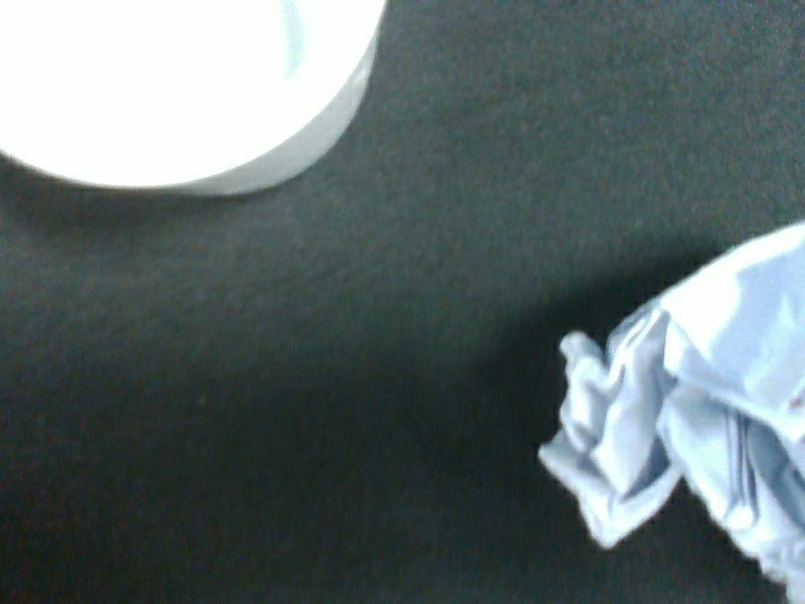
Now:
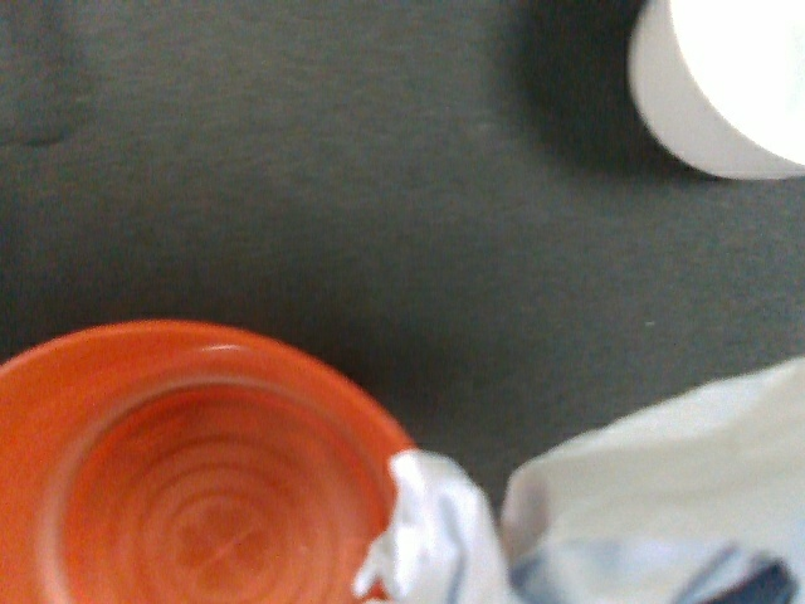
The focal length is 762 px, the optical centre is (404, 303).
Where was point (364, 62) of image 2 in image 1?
out of view
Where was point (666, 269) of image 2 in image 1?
[206, 323]
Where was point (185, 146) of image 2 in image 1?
out of view
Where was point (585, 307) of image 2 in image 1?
[116, 398]
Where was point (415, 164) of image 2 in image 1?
out of view
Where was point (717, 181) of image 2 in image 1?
[241, 195]
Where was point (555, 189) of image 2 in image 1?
[36, 255]
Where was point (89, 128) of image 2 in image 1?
out of view
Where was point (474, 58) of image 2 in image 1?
out of view
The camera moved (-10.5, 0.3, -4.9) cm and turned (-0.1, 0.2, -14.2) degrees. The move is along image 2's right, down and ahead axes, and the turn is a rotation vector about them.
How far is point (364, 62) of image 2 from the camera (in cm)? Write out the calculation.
Same point in image 1: out of view, so can't triangulate
Estimated depth ≈ 19.6 cm
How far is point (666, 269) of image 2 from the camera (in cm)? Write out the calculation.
Same point in image 1: (206, 323)
Lens distortion: small
Without the rotation = (206, 323) rotated by (0.1, -0.2, 14.2) degrees = (204, 272)
Disparity in x = 204 − 666 = -462 px
Pixels from centre = 204 − 404 = -200 px
Depth = (focal length × move right − pixels from centre × move ahead) / disparity = (762 × (-10.5) − (-200) × (-4.9)) / (-462) = (-8001 − 980) / (-462) = -8981 / (-462) = 19.4 cm
